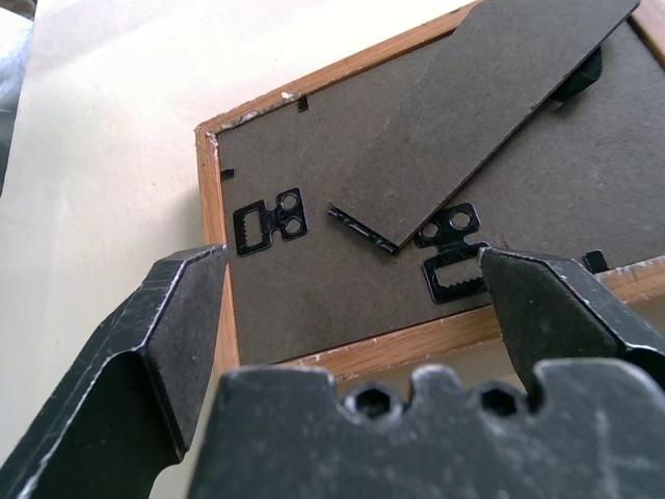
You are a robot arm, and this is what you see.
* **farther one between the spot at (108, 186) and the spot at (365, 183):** The spot at (108, 186)
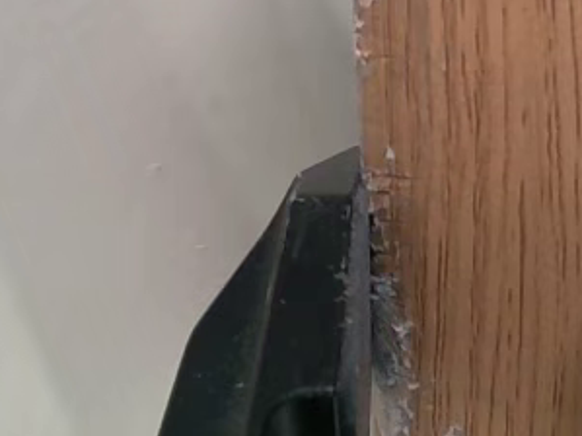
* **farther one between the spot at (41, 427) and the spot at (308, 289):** The spot at (41, 427)
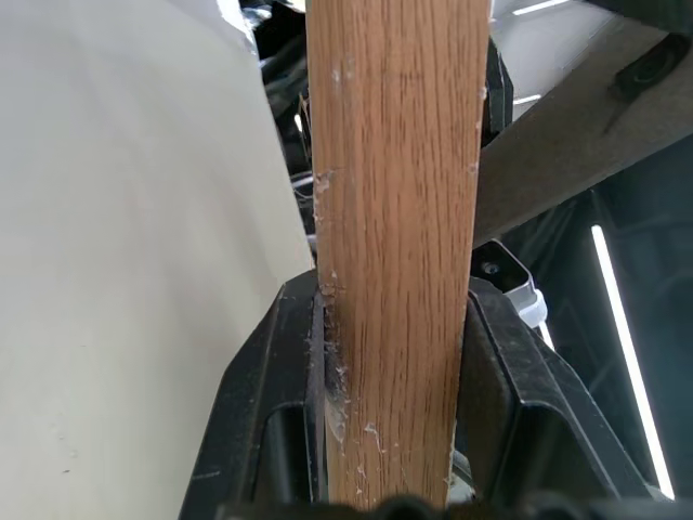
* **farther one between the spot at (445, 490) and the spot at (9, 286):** The spot at (9, 286)
